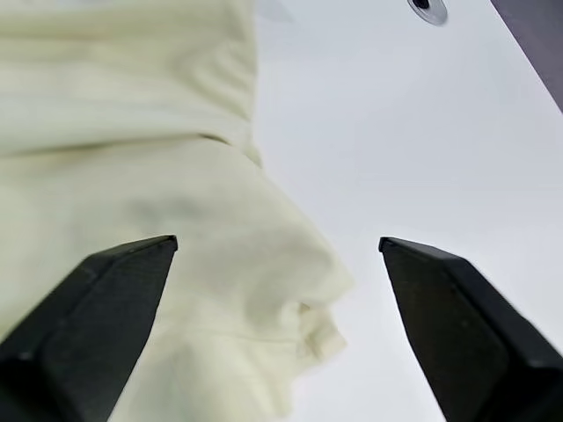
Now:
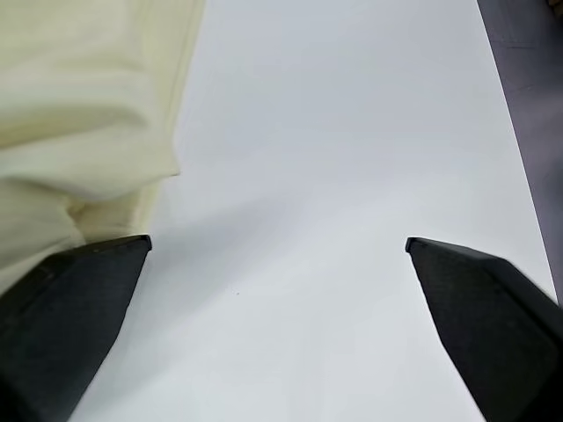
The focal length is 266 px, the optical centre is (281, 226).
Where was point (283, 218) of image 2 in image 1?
[380, 320]
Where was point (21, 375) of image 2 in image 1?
on the gripper
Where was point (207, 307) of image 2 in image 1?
[329, 394]
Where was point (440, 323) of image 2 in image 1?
on the gripper
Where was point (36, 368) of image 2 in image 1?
on the gripper
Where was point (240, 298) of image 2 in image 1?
[352, 388]
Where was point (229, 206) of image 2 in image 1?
[339, 313]
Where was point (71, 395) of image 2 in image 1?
on the gripper
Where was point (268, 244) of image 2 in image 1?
[370, 343]
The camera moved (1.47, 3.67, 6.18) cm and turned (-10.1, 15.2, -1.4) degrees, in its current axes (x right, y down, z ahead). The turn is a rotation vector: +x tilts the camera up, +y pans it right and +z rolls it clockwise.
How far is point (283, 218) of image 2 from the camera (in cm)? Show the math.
Match in image 1: (380, 320)
Lens distortion: small
Without the rotation = (380, 320) rotated by (10.1, -15.2, 1.4) degrees = (301, 267)
Disparity in y = 267 − 218 = 49 px
Pixels from centre = 267 − 226 = 41 px
Depth = (focal length × move down − pixels from centre × move ahead) ÷ disparity = (266 × 3.67 − 41 × 6.18) ÷ 49 = (976.22 − 253.38) ÷ 49 = 722.84 ÷ 49 = 14.8 cm
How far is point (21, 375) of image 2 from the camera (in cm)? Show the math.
Match in image 1: it moves with the camera, so can't triangulate
Depth ≈ 4.6 cm
